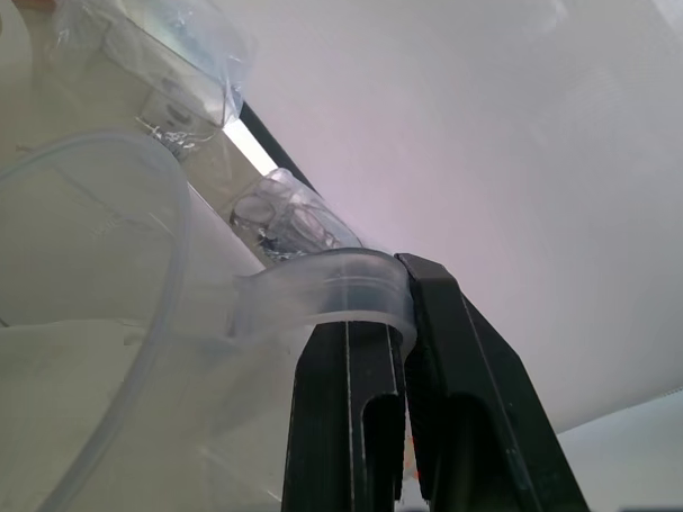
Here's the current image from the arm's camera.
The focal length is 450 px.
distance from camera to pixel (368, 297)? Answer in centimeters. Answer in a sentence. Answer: Pixel (368, 297) is at a depth of 7.1 cm.
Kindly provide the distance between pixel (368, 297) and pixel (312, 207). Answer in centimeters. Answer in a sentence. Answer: Measured point to point, pixel (368, 297) and pixel (312, 207) are 53.4 cm apart.
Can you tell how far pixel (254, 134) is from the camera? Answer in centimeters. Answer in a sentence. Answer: In this image, the depth of pixel (254, 134) is roughly 76.3 cm.
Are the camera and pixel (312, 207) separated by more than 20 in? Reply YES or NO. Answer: YES
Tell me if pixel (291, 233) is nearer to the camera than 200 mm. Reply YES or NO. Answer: NO
